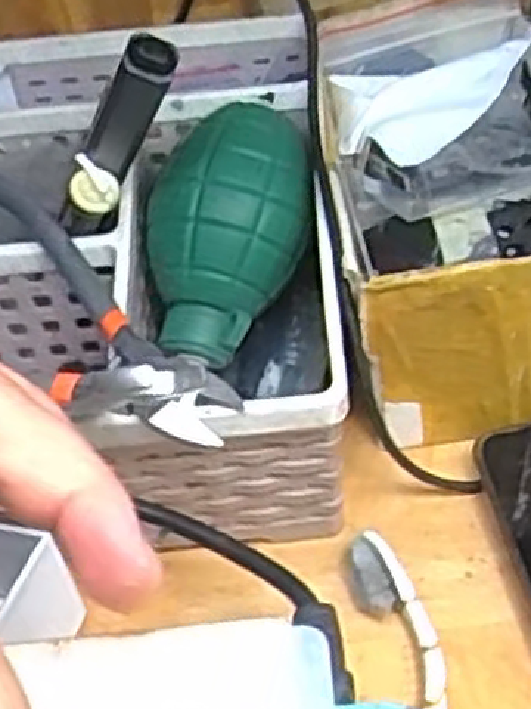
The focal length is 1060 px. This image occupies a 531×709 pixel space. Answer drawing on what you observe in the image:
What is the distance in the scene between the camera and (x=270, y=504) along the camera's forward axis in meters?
0.38

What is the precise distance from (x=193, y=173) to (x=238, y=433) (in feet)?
0.32

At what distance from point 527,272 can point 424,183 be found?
99mm

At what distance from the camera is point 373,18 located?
0.46m

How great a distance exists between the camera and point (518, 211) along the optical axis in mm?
410

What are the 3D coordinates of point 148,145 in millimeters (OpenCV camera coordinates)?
(-47, -85, 430)

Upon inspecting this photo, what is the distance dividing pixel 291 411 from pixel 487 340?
7.9 cm

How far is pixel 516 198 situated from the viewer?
1.350 feet

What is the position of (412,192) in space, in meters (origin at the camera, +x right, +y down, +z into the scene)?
(0.060, -0.066, 0.429)

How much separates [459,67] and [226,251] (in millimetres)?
151

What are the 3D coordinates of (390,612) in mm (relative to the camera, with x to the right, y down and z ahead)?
(42, 86, 365)

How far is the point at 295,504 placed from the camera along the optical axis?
38.0 centimetres

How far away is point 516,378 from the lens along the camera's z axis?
0.38 meters

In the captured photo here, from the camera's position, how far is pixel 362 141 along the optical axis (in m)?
0.45

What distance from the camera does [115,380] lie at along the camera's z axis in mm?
272

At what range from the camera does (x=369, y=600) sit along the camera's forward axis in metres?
0.36

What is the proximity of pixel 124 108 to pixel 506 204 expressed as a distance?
0.527 feet
